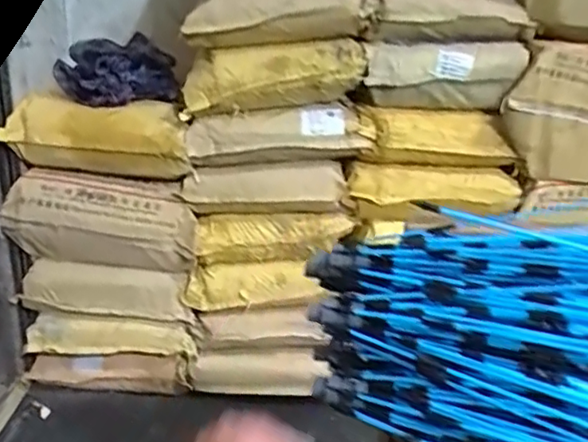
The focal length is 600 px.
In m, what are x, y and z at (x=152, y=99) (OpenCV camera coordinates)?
(-0.327, -0.281, 1.379)

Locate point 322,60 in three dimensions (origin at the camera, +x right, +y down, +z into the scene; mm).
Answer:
(61, -348, 1294)

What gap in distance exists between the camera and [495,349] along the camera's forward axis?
1.180 ft

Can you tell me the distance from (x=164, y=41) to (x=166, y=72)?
0.822 feet

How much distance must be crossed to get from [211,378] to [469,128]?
2.870ft

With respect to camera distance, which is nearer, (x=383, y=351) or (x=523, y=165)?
(x=383, y=351)

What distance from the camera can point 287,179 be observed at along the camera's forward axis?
142.0cm

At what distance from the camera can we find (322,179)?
1433 millimetres

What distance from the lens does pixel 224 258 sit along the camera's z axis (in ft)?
4.813

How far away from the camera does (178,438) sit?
152.5 cm

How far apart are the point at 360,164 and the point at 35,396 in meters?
1.003

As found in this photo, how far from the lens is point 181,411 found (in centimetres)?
152.8

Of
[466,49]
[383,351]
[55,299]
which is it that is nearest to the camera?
[383,351]

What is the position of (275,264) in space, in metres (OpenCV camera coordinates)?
(-0.047, 0.108, 1.486)

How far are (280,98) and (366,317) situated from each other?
3.329 feet

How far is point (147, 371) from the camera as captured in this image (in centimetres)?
153.1

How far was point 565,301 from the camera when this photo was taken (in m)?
0.364

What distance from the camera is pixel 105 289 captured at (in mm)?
1457

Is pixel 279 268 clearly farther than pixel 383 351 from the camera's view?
Yes

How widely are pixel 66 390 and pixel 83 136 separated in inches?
26.82

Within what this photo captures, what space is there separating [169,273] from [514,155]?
0.863 m

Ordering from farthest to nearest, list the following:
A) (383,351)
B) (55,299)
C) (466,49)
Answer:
(55,299) > (466,49) > (383,351)

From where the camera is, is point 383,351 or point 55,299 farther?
point 55,299
